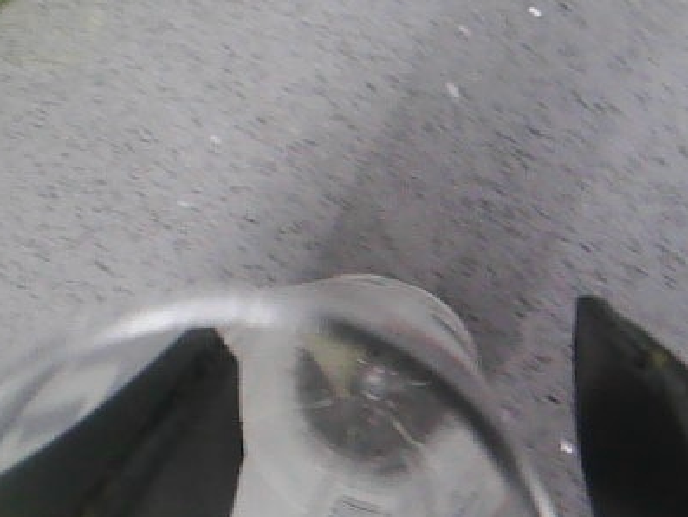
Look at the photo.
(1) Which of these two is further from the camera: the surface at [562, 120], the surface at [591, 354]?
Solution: the surface at [562, 120]
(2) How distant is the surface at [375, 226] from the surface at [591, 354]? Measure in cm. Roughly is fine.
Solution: about 21 cm
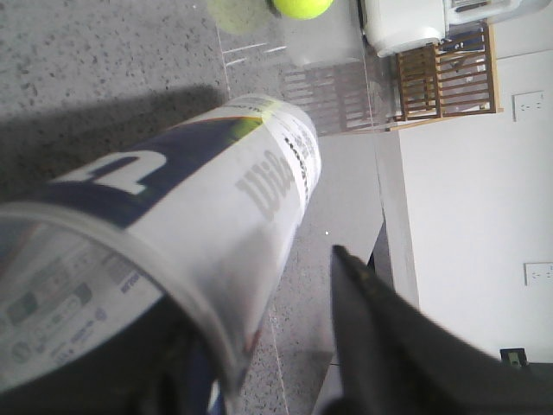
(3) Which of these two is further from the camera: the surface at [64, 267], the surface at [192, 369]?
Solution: the surface at [64, 267]
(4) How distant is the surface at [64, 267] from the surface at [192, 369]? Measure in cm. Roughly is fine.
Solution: about 7 cm
